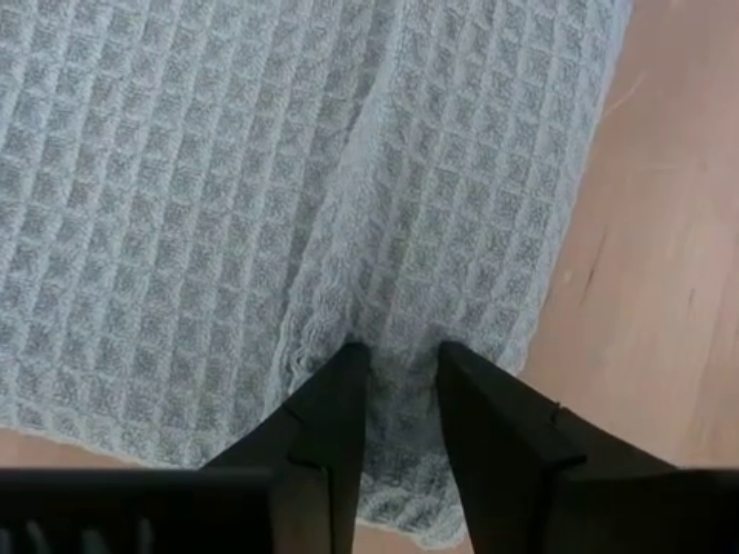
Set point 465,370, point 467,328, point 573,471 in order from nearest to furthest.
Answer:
point 573,471
point 465,370
point 467,328

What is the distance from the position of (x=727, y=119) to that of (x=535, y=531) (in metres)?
0.133

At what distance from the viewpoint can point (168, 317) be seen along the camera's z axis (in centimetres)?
10.4

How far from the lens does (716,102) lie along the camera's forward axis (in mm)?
138

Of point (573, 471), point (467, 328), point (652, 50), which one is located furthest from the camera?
point (652, 50)

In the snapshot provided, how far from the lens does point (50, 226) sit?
0.334 feet

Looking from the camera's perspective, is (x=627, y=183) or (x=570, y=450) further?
(x=627, y=183)

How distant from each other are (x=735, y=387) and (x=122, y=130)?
0.533ft

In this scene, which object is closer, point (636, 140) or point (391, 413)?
point (391, 413)

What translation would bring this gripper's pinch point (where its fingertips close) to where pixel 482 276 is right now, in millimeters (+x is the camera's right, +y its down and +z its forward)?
(21, -20, 3)

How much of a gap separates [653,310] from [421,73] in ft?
0.273

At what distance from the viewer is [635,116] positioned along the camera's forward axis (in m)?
0.133

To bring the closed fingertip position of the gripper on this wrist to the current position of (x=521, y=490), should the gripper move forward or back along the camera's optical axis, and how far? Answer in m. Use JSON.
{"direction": "back", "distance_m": 0.049}

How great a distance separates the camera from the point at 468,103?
11.5 cm

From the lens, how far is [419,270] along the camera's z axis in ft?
0.361

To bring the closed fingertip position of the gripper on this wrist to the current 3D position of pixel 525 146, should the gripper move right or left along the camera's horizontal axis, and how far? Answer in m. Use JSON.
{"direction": "right", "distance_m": 0.031}

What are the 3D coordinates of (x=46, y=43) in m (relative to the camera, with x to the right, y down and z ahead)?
(-0.070, -0.051, 0.104)

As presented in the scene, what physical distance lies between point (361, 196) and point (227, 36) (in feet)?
0.160

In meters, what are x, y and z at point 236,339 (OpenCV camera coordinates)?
(-0.029, 0.013, 0.106)

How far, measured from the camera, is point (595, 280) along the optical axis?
0.418 feet

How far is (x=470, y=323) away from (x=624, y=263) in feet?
0.157

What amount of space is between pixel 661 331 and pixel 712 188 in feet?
0.135

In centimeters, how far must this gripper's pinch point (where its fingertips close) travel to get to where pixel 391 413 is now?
0.9

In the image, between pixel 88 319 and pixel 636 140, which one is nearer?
pixel 88 319

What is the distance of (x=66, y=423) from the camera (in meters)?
0.098

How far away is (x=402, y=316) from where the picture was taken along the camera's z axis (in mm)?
109

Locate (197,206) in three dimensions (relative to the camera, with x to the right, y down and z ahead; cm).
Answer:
(-3.8, -1.5, 10.8)
